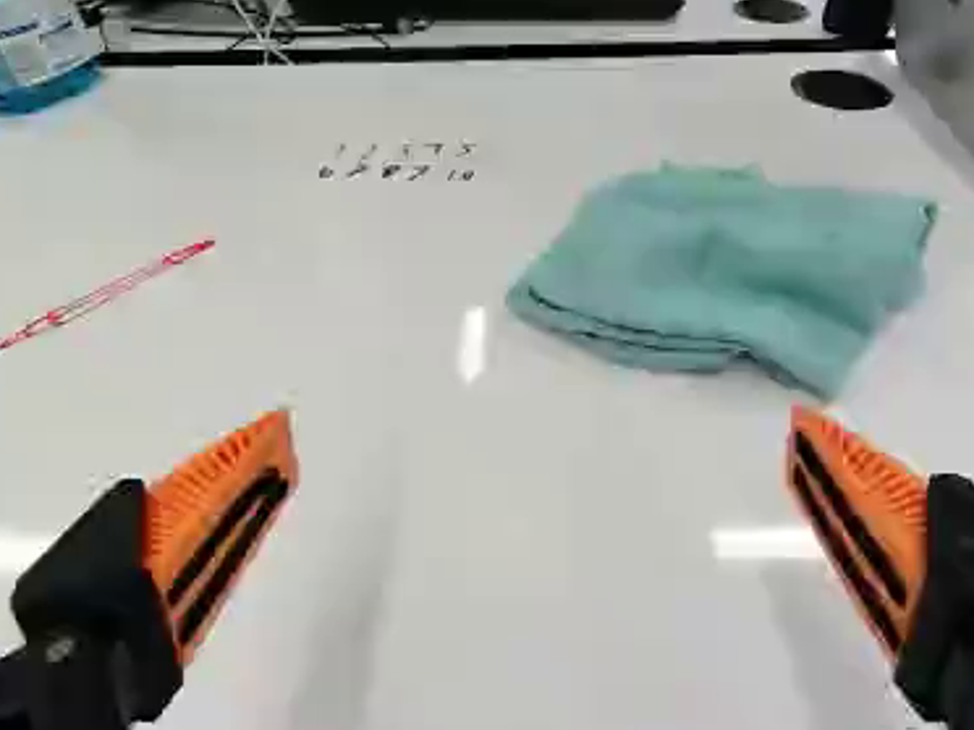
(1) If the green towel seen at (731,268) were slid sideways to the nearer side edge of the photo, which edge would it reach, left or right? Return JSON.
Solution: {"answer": "right"}
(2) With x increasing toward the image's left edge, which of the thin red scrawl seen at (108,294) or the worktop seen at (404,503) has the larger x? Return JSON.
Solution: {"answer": "the thin red scrawl"}
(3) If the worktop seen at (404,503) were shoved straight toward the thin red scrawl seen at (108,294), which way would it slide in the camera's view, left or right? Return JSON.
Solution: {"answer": "left"}
